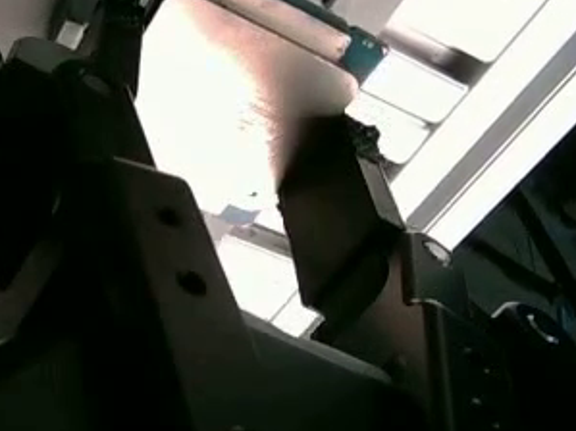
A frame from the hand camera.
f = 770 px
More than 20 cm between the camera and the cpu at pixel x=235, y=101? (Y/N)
N.
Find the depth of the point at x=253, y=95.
That's 14.3 cm.
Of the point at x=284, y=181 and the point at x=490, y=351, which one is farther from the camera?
My answer is the point at x=284, y=181.
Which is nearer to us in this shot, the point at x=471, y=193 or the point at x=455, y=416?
Going with the point at x=455, y=416.
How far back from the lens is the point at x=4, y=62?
About 10.6 cm.
